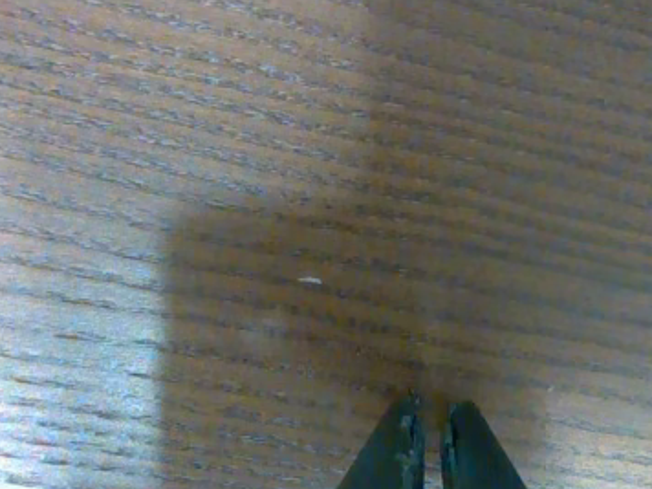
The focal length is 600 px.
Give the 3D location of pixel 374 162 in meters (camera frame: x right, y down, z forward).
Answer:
(0.008, -0.013, 0.093)

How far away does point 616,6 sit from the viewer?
89 mm

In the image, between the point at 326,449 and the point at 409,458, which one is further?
the point at 326,449

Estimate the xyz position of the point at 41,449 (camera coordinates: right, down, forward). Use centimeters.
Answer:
(-4.2, 3.1, 10.0)

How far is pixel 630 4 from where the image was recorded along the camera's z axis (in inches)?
3.49

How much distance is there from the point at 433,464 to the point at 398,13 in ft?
0.241

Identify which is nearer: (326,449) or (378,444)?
(378,444)

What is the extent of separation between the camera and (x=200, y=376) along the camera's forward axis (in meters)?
0.098

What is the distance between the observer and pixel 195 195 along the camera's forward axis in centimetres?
9.5

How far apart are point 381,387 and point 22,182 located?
62 mm

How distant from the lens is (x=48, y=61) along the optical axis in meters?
0.093

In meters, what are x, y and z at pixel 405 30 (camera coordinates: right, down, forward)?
(0.012, -0.033, 0.091)

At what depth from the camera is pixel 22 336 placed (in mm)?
98

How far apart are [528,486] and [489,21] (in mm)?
78

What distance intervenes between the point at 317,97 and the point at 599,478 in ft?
0.264

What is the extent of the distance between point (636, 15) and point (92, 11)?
0.084 metres

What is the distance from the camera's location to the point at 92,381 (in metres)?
0.099

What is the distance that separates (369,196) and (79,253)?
4.4cm

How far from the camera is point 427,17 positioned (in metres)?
0.090

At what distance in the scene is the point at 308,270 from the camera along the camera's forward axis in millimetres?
96
